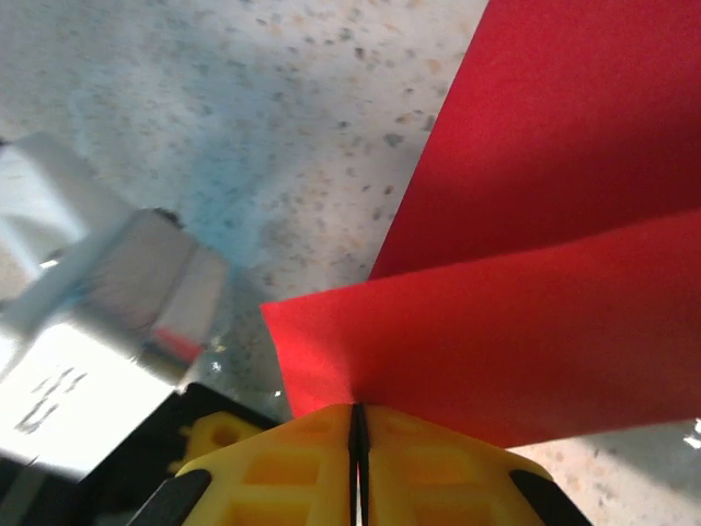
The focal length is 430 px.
measured depth of the surface at 454,259 (millimetres) = 91
the surface at 118,164 distance to camera (millimetres) = 182
Distance (the surface at 165,21, the surface at 436,412) (millimetres) = 143
camera range to the surface at 569,143 (millimetres) = 72
camera-to-surface at 436,412 distance (millimetres) = 96
farthest of the surface at 165,21 and the surface at 39,145 = surface at 165,21
